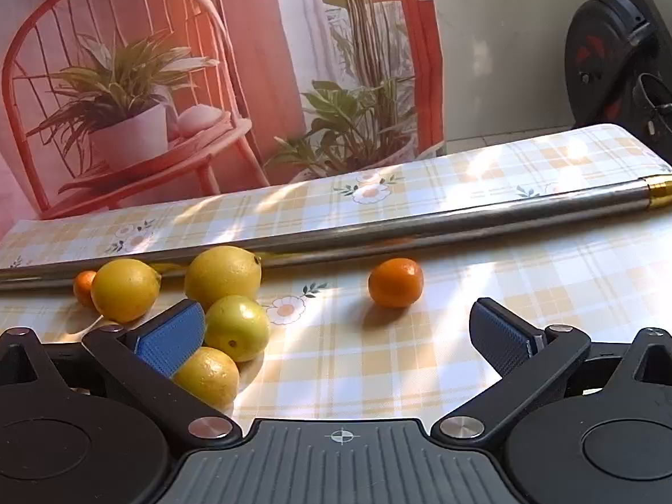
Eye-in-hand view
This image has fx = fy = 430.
Q1. i wonder if the lone small orange is wider than 20 mm
A1. Yes.

Q2. Would you say the lone small orange or the exercise bike is farther from the camera?
A2. The exercise bike.

Q3. How far off is the yellow-green fruits from whoever took this picture? Answer in mm.
A3. 270 mm.

Q4. dist the exercise bike at x=644, y=42 to the lone small orange at x=395, y=282? Answer in mm.
A4. 918 mm.

